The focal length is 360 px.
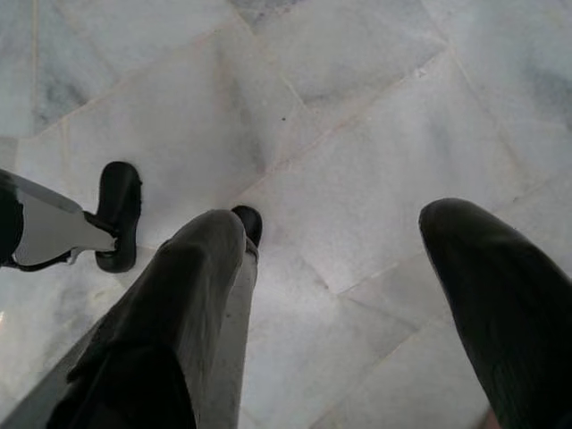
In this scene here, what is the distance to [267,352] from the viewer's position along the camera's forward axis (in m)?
0.670

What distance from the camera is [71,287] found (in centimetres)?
65.7

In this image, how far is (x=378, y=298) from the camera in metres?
0.655

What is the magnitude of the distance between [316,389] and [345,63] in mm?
589

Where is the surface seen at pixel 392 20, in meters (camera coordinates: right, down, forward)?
(0.173, -0.314, 0.603)

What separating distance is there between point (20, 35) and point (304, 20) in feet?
1.631

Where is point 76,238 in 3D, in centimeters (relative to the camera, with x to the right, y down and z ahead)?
(-28.0, 4.0, 47.3)

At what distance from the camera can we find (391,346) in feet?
2.177

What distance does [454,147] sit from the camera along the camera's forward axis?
0.619 metres

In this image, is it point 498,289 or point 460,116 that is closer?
point 498,289

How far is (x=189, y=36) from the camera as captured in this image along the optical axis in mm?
615

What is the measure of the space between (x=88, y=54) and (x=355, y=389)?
2.534 feet

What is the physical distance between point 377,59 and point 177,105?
0.351m

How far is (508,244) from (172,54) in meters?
0.658

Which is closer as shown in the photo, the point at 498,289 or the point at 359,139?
the point at 498,289

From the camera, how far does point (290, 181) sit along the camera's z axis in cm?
63.8

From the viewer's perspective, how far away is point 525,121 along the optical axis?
24.08 inches

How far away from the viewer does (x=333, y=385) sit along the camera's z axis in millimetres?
675

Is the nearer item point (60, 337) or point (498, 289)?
point (498, 289)

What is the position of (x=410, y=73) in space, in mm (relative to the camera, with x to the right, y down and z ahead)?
(205, -227, 611)

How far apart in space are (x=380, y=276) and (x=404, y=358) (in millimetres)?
164
